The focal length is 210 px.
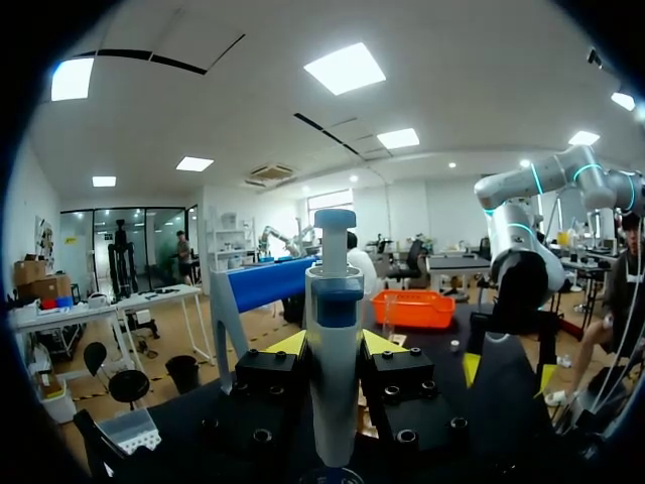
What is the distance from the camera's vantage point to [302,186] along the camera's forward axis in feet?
17.059

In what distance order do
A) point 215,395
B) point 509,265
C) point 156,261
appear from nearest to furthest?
point 509,265, point 215,395, point 156,261

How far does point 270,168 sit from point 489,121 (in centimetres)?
400.9

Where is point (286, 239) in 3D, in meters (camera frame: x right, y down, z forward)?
(-0.671, -0.185, 3.089)

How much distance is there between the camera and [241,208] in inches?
197.74

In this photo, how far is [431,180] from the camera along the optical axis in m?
4.838

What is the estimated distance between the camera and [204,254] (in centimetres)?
431.5

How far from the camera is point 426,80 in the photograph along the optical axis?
1505 millimetres

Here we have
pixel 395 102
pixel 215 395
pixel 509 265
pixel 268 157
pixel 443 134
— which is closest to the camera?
pixel 509 265

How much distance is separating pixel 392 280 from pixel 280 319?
2.234 meters

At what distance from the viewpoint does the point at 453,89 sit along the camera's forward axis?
1.555 metres

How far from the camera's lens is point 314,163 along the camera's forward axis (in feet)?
13.337

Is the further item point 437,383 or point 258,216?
point 258,216

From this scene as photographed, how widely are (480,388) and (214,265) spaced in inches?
196.06

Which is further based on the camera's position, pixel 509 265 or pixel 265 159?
pixel 265 159

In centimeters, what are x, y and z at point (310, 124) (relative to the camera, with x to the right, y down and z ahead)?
(-28.6, -168.6, 245.9)

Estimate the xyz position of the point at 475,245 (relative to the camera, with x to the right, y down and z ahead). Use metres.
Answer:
(3.510, -0.163, 4.437)

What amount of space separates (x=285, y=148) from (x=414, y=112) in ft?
6.913

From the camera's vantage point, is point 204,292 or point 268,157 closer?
point 268,157

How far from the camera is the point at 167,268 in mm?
4459

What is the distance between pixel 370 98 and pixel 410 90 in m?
0.481

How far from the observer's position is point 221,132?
231.1cm

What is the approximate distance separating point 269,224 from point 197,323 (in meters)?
3.729
